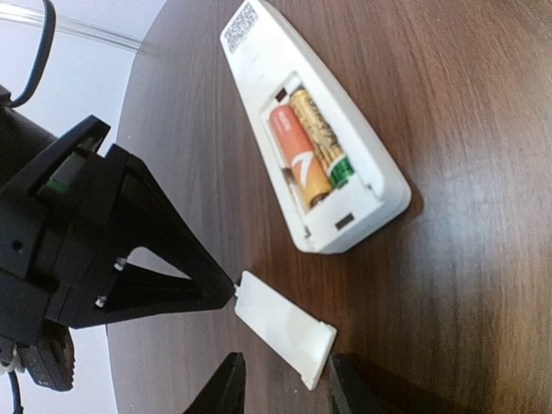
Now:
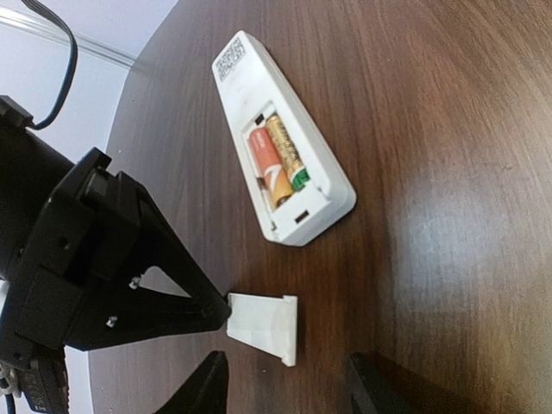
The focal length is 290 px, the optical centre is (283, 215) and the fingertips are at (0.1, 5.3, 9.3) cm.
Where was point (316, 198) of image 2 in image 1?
[363, 199]
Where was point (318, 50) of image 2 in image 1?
[347, 11]
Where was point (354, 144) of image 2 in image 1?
[404, 124]
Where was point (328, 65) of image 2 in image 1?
[361, 27]
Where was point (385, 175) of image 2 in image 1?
[446, 165]
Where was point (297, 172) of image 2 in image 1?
[336, 162]
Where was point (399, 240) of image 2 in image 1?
[463, 244]
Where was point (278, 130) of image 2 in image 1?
[306, 108]
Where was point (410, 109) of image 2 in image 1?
[473, 81]
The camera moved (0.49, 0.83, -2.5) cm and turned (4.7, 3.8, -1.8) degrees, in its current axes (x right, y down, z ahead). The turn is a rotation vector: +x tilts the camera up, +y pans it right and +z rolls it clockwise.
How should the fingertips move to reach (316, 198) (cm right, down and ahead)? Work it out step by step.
Match in image 1: (363, 199)
Lens distortion: small
With the camera's turn undone = (363, 199) rotated by (-4.7, -3.8, 1.8) degrees = (343, 225)
Shift in x = 343 - 316 = 27 px
Pixels from centre = 343 - 283 = 60 px
Depth = (focal length * move right - pixels from centre * move ahead) / shift = (290 * 0.49 - 60 * (-2.5)) / 27 = (142.1 - (-150)) / 27 = 292.1 / 27 = 10.8 cm
Right of the camera = (x - centre x) * depth / focal length = (316 - 283) * 10.8 / 290 = 1.2 cm
Down from the camera = (y - centre y) * depth / focal length = (198 - 215) * 10.8 / 290 = -0.6 cm
From the fingertips = (right, down, depth) - fingertips = (1.2, -0.6, 10.8) - (0.1, 5.3, 9.3) = (1.1, -5.9, 1.5) cm
Between the fingers? no
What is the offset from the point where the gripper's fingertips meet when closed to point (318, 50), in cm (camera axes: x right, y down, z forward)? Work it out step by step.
Match in image 1: (347, 11)
Lens distortion: too large to triangulate
Depth by eye: about 14.1 cm
Right of the camera: about 1.9 cm
Down from the camera: about -9.1 cm
From the fingertips = (right, down, depth) - fingertips = (1.9, -9.1, 14.1) - (0.1, 5.3, 9.3) = (1.8, -14.4, 4.8) cm
Between the fingers? no
